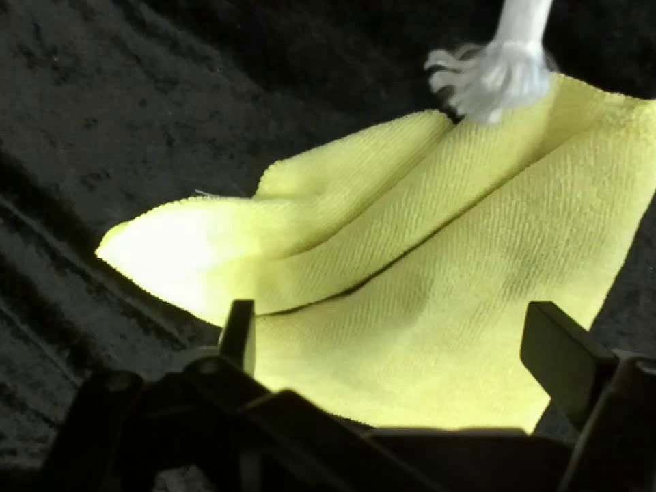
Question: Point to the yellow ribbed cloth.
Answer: 458,260

